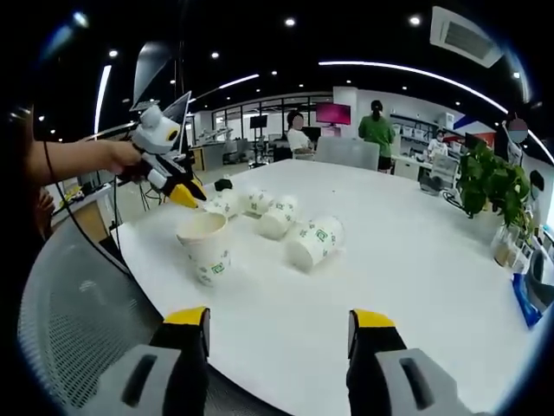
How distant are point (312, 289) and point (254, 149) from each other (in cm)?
498.1

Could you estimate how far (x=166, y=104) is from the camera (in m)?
3.78

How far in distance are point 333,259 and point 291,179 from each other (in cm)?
52.9

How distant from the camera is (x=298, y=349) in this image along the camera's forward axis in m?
0.16

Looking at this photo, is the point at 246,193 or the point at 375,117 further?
the point at 375,117

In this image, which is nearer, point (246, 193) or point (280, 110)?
point (246, 193)

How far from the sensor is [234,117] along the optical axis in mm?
4921

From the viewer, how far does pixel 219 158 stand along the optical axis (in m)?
4.72

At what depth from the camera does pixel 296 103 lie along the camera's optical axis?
15.445 feet

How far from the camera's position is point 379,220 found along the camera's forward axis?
42.2 cm

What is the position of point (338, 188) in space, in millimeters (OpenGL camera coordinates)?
(229, 134, -654)

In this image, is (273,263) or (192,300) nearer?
(192,300)

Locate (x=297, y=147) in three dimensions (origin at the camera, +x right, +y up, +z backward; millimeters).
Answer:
(245, 928, -2081)

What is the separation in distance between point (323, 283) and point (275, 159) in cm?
439.9

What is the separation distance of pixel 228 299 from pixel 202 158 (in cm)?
490.8

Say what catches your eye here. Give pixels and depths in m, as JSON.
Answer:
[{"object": "white table", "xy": [415, 260], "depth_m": 0.275}]

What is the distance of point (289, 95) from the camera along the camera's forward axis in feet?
15.22

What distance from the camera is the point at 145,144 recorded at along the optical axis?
216 mm
